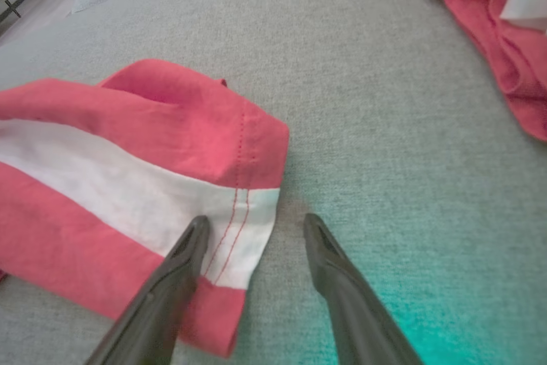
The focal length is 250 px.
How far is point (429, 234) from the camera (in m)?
0.09
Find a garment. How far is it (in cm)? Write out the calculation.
Pixel: (77, 169)
Edges: (99, 312), (109, 77)
Span in the image = sqrt((109 - 99)^2 + (312 - 77)^2) = 235 px
Actual span ≈ 10.3 cm
Distance = focal length * actual span / span in the image = 250 * 10.3 / 235 = 11.0 cm
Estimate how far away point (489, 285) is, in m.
0.08
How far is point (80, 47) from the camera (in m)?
0.21
